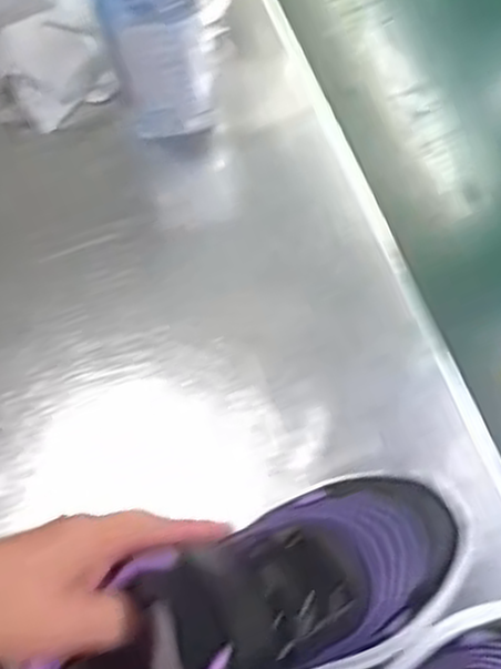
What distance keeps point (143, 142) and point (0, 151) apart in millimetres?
90

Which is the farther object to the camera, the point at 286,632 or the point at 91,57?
the point at 91,57

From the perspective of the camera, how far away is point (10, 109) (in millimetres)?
556

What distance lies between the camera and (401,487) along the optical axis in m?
0.416

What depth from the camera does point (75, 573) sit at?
35.8cm

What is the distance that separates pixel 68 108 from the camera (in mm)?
556

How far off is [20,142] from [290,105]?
16.9 centimetres

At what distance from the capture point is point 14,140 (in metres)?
0.555

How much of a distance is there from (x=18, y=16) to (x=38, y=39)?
0.055ft

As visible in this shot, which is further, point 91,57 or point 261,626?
point 91,57

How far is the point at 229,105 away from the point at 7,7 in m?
0.144

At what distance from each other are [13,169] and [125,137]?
0.071m

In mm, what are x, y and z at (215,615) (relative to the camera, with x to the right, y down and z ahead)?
(-14, 112, 356)

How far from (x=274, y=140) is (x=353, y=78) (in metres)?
0.089

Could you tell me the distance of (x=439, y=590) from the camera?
15.81 inches

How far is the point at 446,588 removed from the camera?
0.403m

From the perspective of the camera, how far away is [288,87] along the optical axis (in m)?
0.552

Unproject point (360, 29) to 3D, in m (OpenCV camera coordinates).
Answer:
(0.076, -0.209, 0.604)

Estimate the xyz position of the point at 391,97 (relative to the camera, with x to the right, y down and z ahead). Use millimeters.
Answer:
(94, -157, 580)

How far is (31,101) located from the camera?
55.2cm
